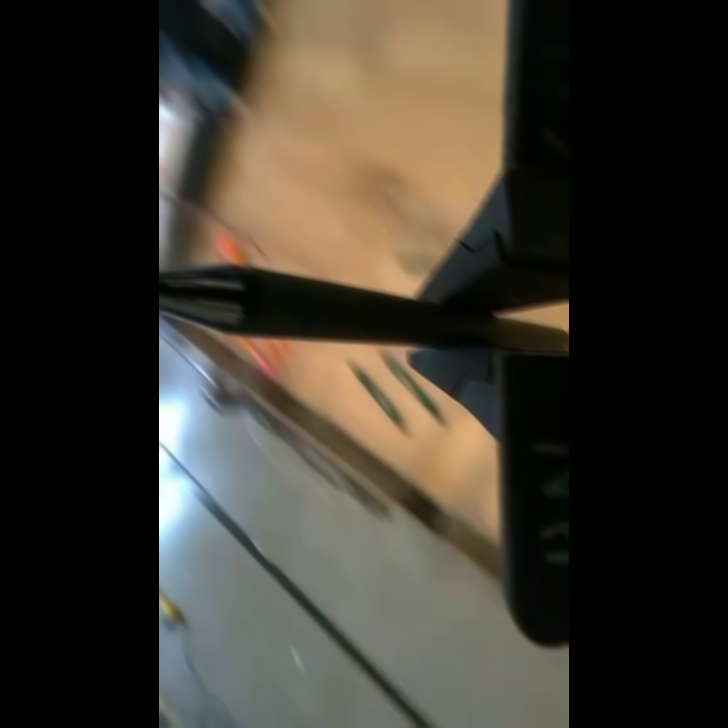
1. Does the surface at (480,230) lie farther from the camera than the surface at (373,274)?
nope
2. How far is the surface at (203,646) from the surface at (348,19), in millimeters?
approx. 2728 millimetres
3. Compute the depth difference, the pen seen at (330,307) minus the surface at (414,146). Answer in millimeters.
approx. -307 millimetres
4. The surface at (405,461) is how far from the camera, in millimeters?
approx. 395 millimetres
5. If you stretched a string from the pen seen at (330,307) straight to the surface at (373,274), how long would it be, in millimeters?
approx. 349 millimetres
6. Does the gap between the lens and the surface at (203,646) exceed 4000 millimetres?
nope
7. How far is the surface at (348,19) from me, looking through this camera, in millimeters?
approx. 406 millimetres
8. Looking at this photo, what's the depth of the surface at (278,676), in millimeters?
approx. 1741 millimetres
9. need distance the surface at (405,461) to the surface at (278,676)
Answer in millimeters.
approx. 1999 millimetres
